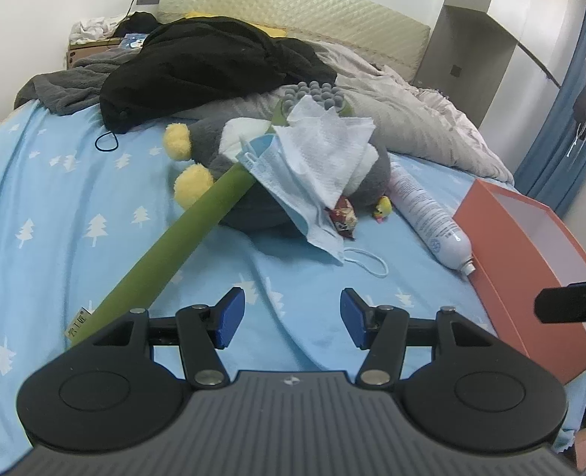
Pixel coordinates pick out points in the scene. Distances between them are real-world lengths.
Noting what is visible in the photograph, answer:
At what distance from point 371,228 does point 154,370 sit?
373 millimetres

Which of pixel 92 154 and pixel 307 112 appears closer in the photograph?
pixel 307 112

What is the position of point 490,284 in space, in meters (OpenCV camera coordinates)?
(0.284, 0.070, 0.331)

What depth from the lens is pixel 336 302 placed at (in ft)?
0.950

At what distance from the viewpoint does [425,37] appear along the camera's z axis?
145.6 cm

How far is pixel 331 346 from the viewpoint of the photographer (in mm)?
247

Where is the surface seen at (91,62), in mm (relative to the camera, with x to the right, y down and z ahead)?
(-658, -564, 597)

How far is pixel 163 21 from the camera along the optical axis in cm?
122.8

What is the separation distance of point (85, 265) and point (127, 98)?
338 millimetres

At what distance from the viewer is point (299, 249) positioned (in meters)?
0.328

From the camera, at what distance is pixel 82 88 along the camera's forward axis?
19.60 inches

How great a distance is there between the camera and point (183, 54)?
1.288 ft

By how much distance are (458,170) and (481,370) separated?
775 mm

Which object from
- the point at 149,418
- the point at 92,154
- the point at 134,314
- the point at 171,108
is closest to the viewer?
the point at 149,418

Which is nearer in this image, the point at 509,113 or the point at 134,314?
the point at 134,314

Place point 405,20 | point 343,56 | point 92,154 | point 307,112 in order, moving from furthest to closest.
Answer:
point 405,20 → point 343,56 → point 92,154 → point 307,112

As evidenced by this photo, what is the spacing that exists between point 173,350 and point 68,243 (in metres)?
0.175

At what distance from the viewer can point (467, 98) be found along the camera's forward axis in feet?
5.340

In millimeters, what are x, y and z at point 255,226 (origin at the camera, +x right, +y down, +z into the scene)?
(-40, -12, 306)

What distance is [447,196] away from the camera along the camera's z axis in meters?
0.554

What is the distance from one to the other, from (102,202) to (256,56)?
15.08 inches

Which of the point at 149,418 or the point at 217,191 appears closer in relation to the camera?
the point at 149,418

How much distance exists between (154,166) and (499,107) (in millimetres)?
2123
